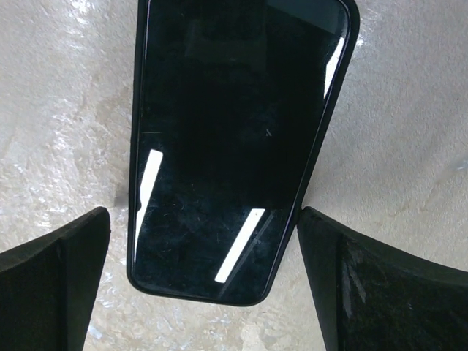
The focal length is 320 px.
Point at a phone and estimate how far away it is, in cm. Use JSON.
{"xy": [243, 60], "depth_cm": 11.4}
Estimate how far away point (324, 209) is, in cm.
15.3
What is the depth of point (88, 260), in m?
0.121
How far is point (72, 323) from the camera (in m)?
0.108
